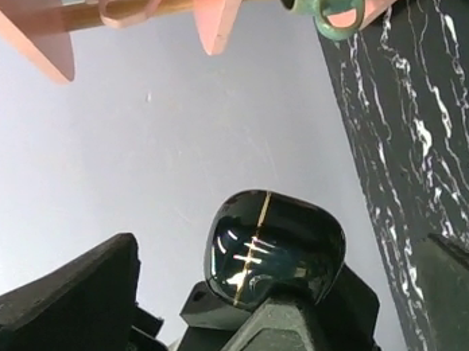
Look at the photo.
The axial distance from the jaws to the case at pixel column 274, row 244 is 0.8 centimetres.
